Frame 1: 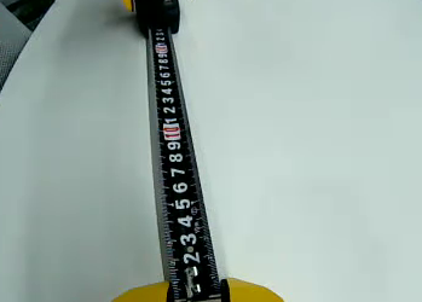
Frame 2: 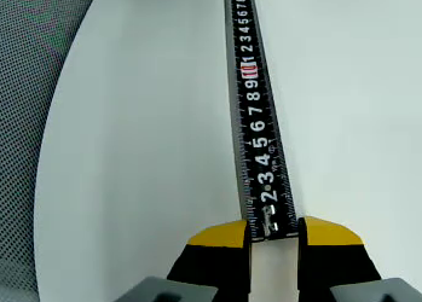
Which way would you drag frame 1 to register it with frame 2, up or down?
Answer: up
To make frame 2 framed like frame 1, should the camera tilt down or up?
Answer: up
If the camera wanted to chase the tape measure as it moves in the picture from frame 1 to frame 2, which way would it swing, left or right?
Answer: right
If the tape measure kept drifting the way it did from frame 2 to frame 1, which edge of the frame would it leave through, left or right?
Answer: left
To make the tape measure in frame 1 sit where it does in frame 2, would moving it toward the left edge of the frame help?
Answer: no
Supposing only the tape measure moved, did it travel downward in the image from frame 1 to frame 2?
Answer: no
